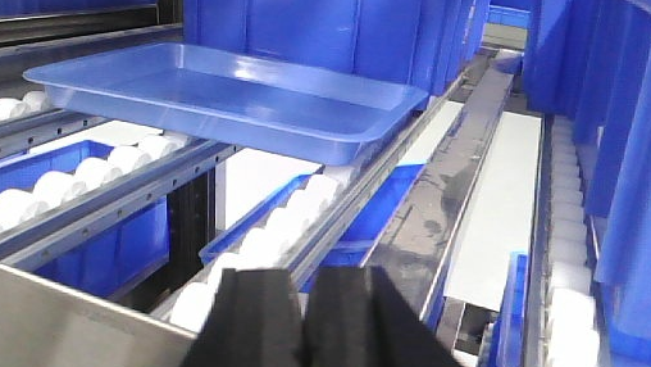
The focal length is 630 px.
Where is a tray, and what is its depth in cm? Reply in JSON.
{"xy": [236, 96], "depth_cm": 65.9}
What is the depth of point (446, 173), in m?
0.45
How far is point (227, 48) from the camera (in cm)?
77.2
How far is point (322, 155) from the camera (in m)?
0.47
